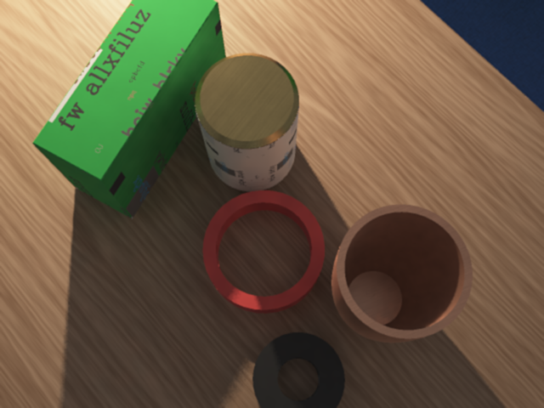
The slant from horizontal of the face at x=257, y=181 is 90°.
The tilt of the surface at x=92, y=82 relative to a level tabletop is 0°.
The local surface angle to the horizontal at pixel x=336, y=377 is 0°.
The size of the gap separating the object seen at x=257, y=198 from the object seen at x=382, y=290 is 0.6 in.
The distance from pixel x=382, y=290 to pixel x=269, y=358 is 4.2 in.
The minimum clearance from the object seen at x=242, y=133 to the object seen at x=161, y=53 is 0.8 in.
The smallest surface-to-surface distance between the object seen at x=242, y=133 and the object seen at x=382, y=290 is 3.2 in.
